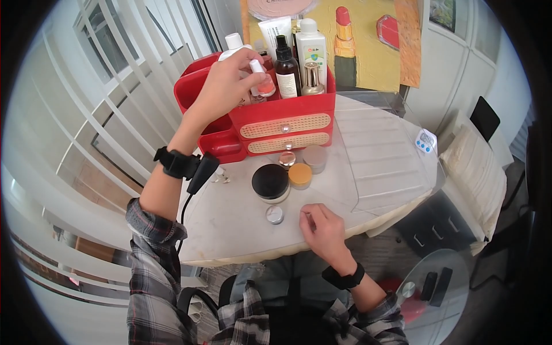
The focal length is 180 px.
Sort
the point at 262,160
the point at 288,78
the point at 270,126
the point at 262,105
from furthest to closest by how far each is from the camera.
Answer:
1. the point at 262,160
2. the point at 270,126
3. the point at 262,105
4. the point at 288,78

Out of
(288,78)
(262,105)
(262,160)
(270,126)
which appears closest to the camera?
(288,78)

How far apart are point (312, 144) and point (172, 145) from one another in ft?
0.99

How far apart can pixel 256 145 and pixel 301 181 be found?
0.446 ft

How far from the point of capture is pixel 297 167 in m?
0.38

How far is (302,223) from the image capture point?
0.32m

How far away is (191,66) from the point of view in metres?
0.35

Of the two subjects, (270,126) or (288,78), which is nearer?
(288,78)

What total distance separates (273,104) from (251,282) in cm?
47.5

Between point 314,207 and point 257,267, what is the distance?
1.070ft

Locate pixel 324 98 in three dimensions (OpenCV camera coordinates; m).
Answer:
(0.101, -0.130, 0.308)

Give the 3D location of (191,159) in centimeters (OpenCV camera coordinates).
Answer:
(-11.7, -1.1, 24.4)

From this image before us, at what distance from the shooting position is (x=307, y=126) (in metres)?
0.36

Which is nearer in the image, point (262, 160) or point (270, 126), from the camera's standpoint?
point (270, 126)

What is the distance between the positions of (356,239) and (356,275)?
0.77 metres

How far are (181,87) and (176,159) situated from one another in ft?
0.69

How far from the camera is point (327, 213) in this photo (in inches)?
11.88

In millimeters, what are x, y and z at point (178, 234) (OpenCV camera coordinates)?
(-144, 105, 233)

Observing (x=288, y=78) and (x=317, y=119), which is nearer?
(x=288, y=78)

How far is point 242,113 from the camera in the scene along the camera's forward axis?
33.7 centimetres

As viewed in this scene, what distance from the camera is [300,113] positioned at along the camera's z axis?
33.6cm

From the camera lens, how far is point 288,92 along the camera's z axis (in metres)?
0.30

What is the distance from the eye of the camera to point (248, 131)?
0.37 meters
